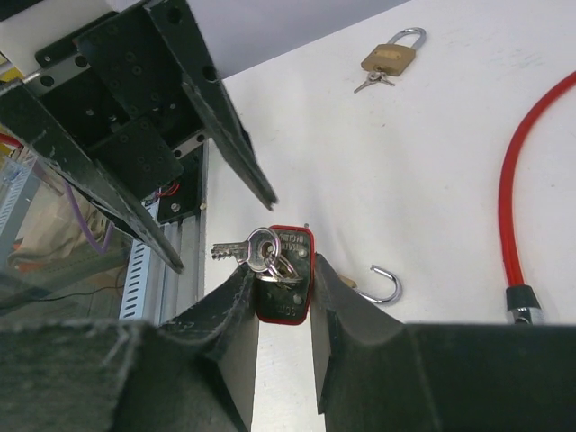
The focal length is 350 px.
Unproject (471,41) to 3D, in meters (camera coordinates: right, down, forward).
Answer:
(0.267, -0.260, 0.509)

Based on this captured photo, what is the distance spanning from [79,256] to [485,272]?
89.0 cm

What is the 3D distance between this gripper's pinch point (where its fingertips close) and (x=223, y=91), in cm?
11.1

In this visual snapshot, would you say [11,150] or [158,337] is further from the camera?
[11,150]

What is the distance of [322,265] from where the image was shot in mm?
116

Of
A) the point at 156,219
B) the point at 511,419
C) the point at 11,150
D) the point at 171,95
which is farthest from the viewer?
the point at 11,150

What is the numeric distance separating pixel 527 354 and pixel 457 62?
1.842 ft

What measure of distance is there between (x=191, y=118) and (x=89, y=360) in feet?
0.762

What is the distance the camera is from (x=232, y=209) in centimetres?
48.7

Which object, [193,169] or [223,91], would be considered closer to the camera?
[223,91]

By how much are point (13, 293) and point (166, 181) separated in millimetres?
817

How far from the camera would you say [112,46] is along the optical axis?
0.616 feet

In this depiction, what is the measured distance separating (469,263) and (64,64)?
0.352m

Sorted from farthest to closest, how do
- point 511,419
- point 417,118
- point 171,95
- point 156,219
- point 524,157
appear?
point 156,219 > point 417,118 > point 524,157 > point 171,95 > point 511,419

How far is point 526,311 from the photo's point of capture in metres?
0.275

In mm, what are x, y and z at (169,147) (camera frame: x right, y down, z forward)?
(-84, -50, 244)

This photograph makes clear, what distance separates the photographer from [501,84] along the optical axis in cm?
44.5

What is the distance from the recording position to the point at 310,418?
0.215 ft

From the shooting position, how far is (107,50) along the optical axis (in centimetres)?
18.7

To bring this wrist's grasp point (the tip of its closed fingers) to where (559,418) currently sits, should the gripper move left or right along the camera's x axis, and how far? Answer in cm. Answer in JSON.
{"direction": "right", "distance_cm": 2.5}

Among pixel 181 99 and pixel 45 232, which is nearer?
pixel 181 99

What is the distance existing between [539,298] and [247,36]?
689 mm

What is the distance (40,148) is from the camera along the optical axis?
0.175m

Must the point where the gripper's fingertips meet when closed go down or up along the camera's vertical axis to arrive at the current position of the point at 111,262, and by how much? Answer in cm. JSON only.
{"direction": "down", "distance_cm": 9.6}

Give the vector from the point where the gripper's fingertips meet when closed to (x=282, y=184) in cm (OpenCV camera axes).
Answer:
(-0.8, -6.5, 33.1)

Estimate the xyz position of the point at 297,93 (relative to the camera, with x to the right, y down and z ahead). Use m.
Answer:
(0.014, -0.211, 0.588)

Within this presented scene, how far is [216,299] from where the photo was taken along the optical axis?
0.092m
